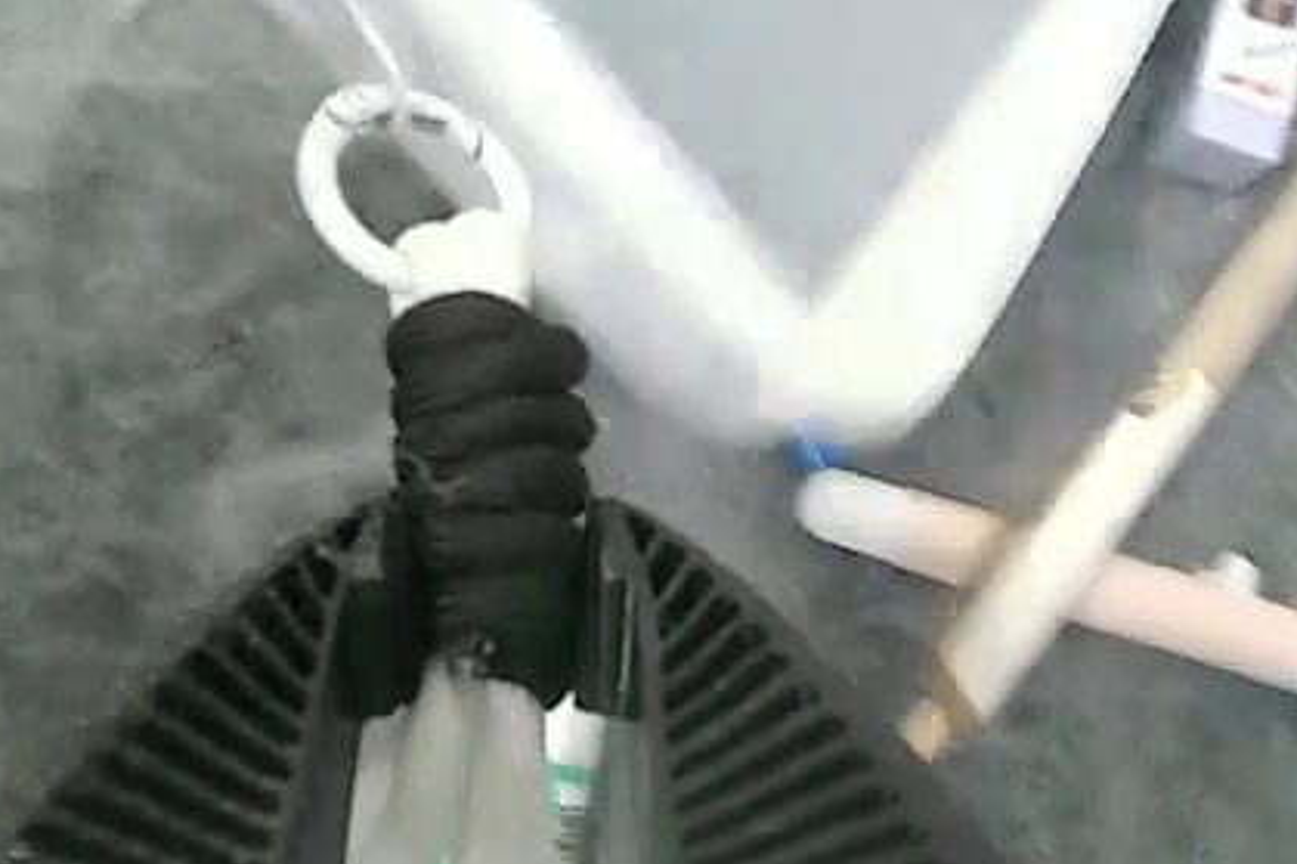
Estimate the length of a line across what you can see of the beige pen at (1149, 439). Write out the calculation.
Physical span ≈ 1.2 cm
Endpoints: (1116, 415), (1179, 460)
Apparent span = sqrt((1179 - 1116)^2 + (460 - 415)^2) = 77 px
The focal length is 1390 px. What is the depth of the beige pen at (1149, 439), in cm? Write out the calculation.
Distance = focal length * physical span / apparent span = 1390 * 1.2 / 77 = 21.7 cm
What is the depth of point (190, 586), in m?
0.210
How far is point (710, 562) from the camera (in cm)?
12.3
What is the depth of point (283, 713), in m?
0.101
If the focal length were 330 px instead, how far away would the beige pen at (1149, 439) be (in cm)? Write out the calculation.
Distance = focal length * physical span / apparent span = 330 * 1.2 / 77 = 5.1 cm
